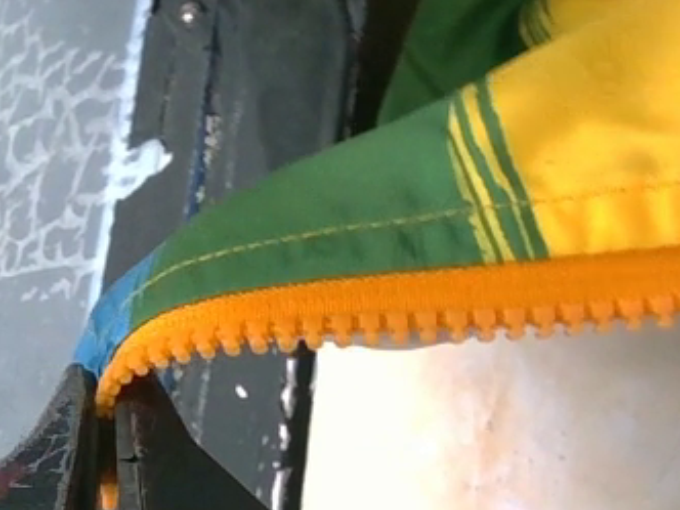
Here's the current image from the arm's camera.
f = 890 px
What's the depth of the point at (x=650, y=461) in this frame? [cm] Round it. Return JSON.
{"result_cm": 22}
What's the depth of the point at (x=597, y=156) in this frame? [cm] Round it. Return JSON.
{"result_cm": 12}
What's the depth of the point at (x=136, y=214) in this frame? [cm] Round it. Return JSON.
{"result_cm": 37}
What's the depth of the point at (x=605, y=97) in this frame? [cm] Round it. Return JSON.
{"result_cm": 12}
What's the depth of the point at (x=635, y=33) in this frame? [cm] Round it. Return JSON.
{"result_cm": 12}
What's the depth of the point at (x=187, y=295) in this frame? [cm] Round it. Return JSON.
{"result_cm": 12}
